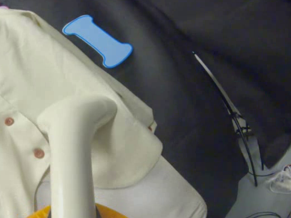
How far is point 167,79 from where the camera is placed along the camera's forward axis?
2.332 ft

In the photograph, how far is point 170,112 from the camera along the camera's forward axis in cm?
68.3

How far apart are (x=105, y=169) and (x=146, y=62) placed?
570 mm

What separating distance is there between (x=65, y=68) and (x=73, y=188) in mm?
215

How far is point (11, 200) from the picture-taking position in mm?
165

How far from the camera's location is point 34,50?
0.255 metres

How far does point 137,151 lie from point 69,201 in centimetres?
14.3

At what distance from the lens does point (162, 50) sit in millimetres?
738

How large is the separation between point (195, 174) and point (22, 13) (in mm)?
802

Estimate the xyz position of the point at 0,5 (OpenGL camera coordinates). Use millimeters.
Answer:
(-645, 678, -575)

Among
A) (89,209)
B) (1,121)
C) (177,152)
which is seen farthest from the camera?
(177,152)

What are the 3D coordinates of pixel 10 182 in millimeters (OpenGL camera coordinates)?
(-173, -113, -173)

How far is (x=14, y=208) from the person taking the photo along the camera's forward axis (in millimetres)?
162

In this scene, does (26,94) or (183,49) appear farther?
(183,49)

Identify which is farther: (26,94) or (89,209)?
(26,94)

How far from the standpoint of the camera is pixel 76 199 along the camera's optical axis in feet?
0.333

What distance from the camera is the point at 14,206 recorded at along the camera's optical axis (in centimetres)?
16.3

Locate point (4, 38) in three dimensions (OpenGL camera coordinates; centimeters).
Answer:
(-25.0, 17.3, -25.0)

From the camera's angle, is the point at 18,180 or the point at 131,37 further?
the point at 131,37

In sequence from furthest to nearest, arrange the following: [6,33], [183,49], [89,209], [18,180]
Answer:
[183,49]
[6,33]
[18,180]
[89,209]

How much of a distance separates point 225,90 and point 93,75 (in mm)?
731

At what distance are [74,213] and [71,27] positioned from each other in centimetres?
77.0

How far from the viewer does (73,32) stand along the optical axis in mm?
646
